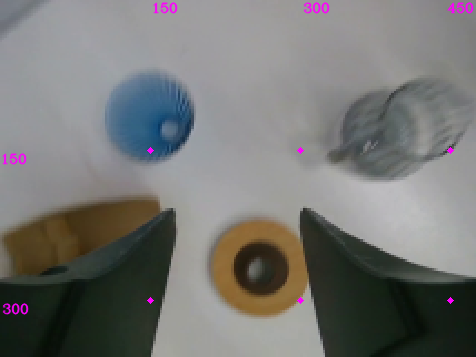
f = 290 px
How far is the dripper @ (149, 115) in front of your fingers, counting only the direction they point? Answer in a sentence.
The along-axis distance from the fingertips to the dripper @ (149, 115) works out to 0.186 m.
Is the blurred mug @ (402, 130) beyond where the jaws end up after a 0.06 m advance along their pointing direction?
yes
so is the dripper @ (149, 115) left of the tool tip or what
yes
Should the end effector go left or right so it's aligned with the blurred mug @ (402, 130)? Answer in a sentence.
Horizontally, the blurred mug @ (402, 130) is offset from the gripper to the right.
